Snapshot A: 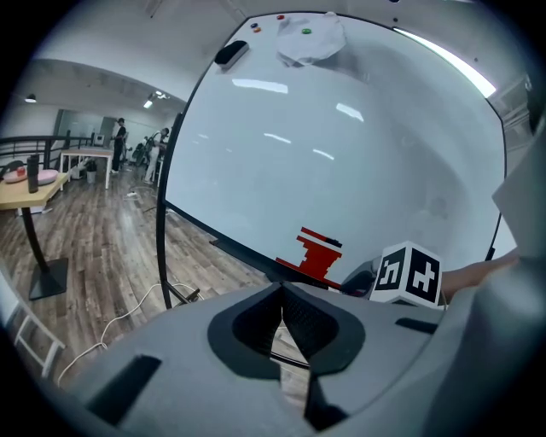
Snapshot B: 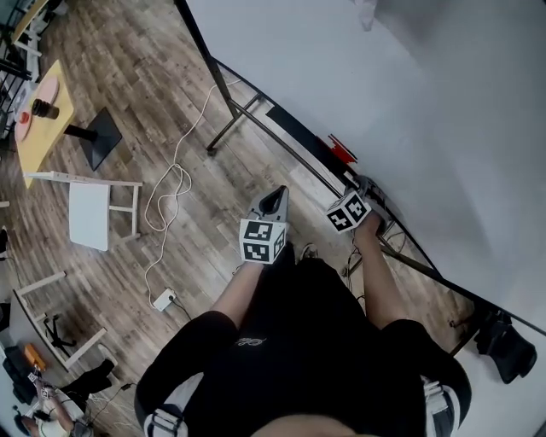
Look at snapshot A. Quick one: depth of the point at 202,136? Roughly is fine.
30 cm
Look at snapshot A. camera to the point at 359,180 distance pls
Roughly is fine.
22 cm
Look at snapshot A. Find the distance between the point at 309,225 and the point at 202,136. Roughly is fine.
37 cm
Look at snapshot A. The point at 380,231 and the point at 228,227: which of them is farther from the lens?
The point at 228,227
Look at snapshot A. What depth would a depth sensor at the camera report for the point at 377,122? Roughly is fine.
19 cm
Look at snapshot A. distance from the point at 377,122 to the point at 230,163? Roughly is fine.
34 cm
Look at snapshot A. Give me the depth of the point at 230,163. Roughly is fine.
29 cm
